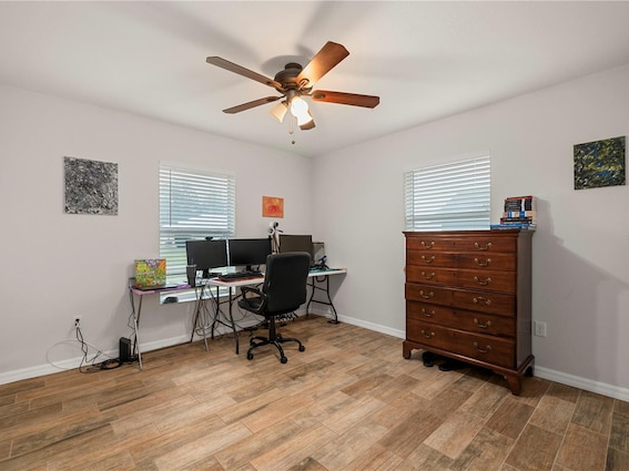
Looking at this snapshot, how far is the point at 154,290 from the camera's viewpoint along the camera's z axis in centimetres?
292

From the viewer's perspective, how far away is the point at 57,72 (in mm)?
2397

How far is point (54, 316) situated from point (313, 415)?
2.52 metres

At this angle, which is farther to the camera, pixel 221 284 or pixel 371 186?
pixel 371 186

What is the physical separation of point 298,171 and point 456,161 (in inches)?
92.6

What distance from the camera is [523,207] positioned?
8.88 feet

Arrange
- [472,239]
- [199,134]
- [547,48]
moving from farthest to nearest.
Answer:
[199,134] > [472,239] > [547,48]

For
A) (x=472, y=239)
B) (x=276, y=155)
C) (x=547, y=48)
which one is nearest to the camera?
(x=547, y=48)

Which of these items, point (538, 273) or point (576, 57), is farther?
point (538, 273)

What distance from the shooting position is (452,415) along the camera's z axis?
215 cm

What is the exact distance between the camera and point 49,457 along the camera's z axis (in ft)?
5.68

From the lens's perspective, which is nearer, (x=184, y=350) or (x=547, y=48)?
(x=547, y=48)

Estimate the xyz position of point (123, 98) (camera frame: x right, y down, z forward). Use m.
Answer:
(-1.78, -1.28, 2.85)

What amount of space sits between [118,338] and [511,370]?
143 inches

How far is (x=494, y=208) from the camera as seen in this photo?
3035 mm

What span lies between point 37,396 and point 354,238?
358cm

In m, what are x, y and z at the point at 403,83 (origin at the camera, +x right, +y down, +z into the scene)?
(0.75, -1.29, 2.62)

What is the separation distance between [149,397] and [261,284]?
149cm

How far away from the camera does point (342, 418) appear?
2104 millimetres

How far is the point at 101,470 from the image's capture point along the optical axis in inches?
64.0

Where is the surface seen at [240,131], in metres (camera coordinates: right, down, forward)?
(-0.91, -1.28, 3.76)

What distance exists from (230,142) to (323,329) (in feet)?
9.07

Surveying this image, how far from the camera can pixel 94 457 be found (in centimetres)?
173
